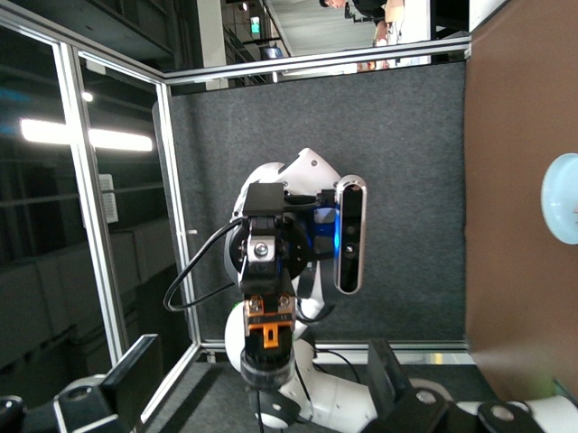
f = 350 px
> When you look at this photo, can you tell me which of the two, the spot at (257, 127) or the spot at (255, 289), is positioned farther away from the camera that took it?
The spot at (257, 127).
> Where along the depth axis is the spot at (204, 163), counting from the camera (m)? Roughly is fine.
1.6m.
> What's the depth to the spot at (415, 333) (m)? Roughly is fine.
1.5m.
